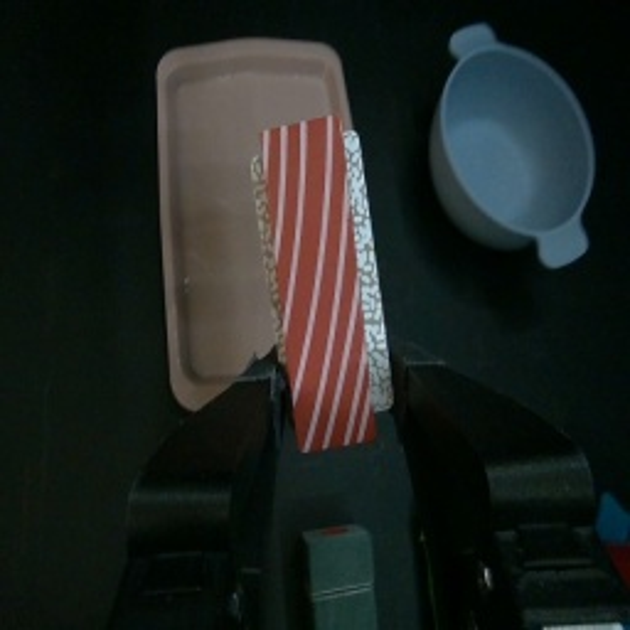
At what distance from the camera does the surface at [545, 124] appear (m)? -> Approximately 0.318 m.
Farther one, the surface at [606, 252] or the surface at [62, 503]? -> Probably the surface at [606, 252].
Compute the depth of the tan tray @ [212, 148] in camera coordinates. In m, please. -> Around 0.292 m.
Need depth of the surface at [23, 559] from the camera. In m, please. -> It's 0.226 m away.
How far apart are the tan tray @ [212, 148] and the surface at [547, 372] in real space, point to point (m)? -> Close to 0.290 m.
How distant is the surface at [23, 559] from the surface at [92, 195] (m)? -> About 0.182 m apart.
